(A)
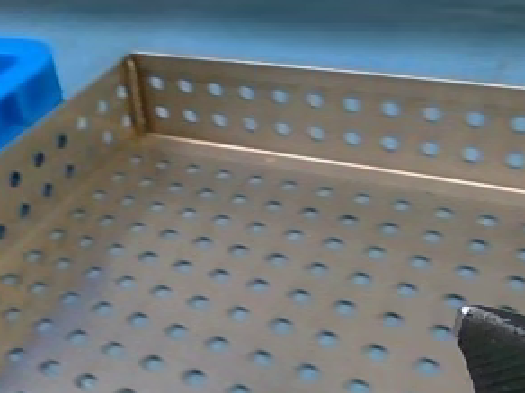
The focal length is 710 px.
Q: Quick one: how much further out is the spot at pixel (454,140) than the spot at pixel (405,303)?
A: 5.7cm
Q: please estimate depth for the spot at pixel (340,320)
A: 22.3cm
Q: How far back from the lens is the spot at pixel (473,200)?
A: 26.5cm
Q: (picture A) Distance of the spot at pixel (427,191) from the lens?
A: 27.2cm
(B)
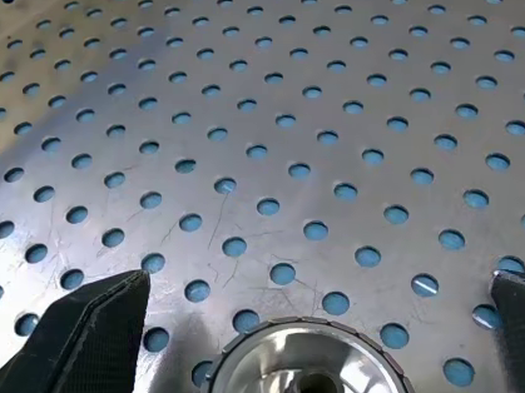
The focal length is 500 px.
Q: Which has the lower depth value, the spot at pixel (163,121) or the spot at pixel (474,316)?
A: The spot at pixel (474,316)
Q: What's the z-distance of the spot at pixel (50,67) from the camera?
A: 18.0cm
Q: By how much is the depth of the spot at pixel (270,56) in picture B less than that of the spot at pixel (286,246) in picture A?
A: 8.1cm
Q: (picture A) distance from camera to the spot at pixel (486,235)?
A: 25.0cm
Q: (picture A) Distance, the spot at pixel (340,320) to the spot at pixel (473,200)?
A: 7.4cm
